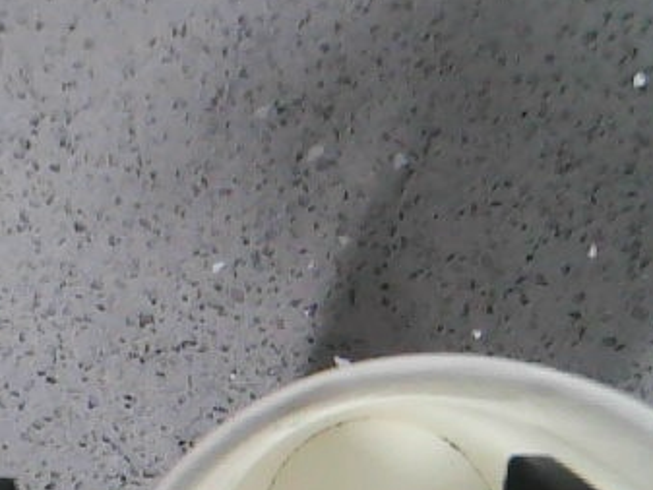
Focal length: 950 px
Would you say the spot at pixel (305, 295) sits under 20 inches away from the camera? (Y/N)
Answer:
Y
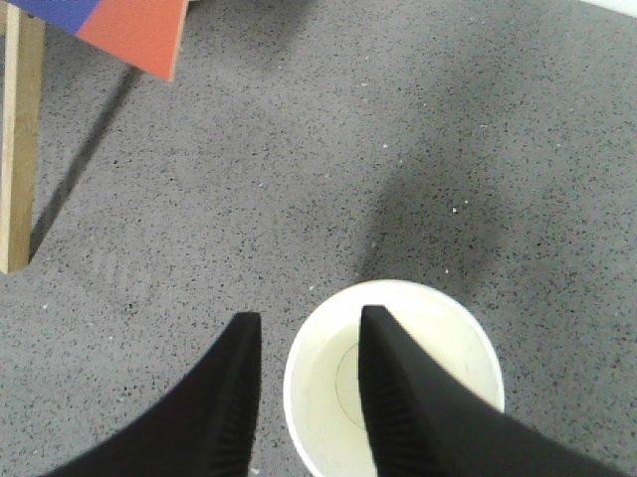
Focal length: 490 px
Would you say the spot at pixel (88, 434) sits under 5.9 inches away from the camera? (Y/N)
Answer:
N
